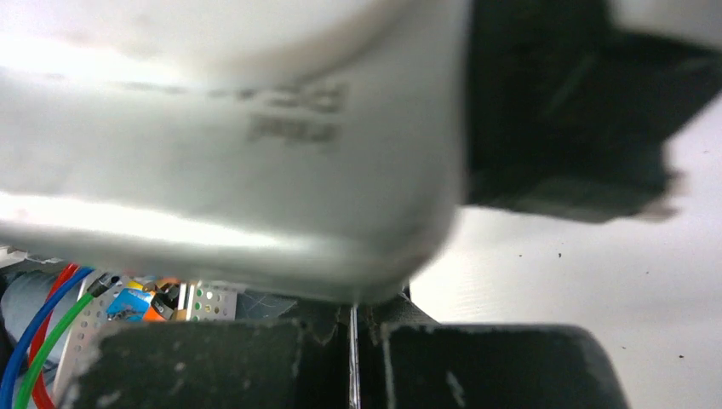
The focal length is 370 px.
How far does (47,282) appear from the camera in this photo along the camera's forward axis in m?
0.72

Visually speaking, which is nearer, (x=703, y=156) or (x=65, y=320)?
(x=703, y=156)

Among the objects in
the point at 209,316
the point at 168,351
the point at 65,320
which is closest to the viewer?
the point at 168,351

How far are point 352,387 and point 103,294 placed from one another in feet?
1.86

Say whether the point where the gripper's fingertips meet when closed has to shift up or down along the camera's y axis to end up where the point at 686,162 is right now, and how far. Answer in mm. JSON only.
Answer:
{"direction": "up", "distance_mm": 55}

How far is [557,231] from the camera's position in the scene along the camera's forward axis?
346 mm

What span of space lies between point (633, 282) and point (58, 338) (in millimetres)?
634

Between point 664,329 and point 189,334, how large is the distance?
369 mm

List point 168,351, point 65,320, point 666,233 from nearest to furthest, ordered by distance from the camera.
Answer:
point 168,351 → point 666,233 → point 65,320

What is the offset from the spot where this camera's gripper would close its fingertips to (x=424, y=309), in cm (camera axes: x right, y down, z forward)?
(6.8, 8.9, 22.5)

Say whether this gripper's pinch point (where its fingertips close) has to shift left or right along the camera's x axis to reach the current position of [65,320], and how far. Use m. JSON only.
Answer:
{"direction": "left", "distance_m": 0.371}

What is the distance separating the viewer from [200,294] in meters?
0.42

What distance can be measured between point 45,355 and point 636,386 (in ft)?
2.03

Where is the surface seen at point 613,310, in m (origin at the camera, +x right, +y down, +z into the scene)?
(0.212, 0.087, 0.305)

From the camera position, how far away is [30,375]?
433 millimetres

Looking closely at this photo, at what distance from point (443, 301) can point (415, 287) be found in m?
0.03

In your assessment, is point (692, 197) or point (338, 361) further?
point (692, 197)

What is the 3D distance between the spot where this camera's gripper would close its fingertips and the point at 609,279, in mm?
275

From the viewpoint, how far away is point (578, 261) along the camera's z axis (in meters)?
0.33

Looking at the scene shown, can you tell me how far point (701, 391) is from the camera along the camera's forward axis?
0.27m

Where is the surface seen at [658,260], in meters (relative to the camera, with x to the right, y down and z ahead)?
(0.249, 0.045, 0.304)

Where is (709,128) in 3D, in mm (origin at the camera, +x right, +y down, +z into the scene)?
(309, -68, 322)

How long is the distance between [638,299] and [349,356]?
33.4 cm

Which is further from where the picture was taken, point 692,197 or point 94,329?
point 94,329

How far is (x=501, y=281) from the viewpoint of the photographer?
351mm

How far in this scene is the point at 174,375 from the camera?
31 millimetres

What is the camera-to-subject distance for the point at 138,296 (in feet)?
1.67
